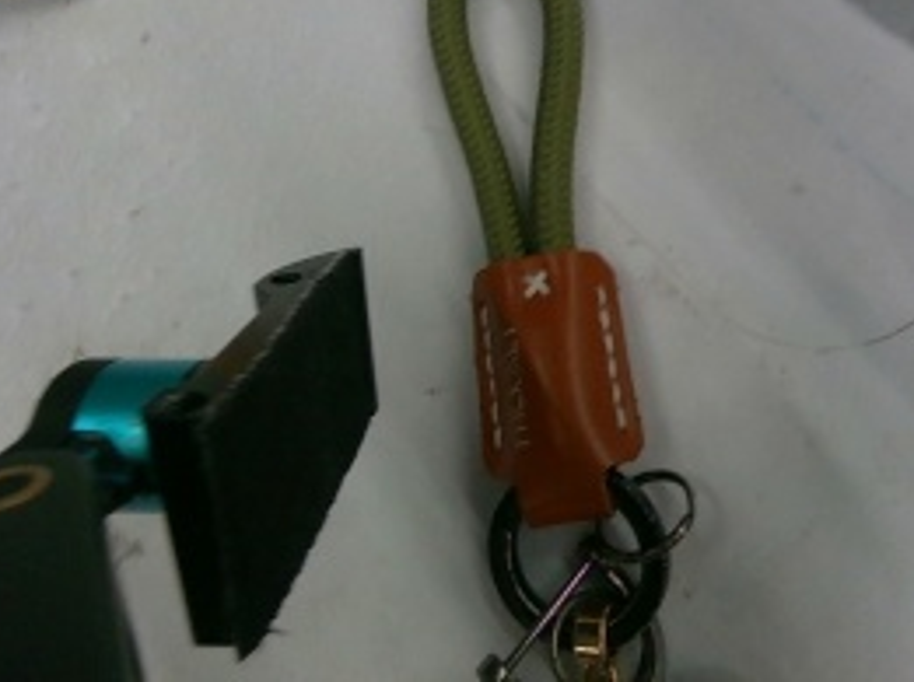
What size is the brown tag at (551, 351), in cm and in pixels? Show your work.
Real size: about 4.0 cm
Opposite edges: (539, 255), (572, 519)
Apparent size = sqrt((572 - 539)^2 + (519 - 255)^2) = 266 px
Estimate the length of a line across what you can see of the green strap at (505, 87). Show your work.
Real size: about 2.4 cm
Opposite edges: (442, 87), (579, 87)
Apparent size = 579 - 442 = 137 px
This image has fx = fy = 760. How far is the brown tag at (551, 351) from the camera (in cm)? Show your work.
Distance from the camera = focal length * real size / apparent size = 760 * 4.0 / 266 = 11.4 cm
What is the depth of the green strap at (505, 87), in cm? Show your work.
Distance from the camera = focal length * real size / apparent size = 760 * 2.4 / 137 = 13.3 cm
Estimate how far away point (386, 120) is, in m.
0.138
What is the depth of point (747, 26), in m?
0.135
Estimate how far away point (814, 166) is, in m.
0.128
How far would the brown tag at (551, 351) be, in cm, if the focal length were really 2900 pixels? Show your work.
Distance from the camera = focal length * real size / apparent size = 2900 * 4.0 / 266 = 43.6 cm
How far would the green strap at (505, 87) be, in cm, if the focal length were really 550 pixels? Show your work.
Distance from the camera = focal length * real size / apparent size = 550 * 2.4 / 137 = 9.6 cm
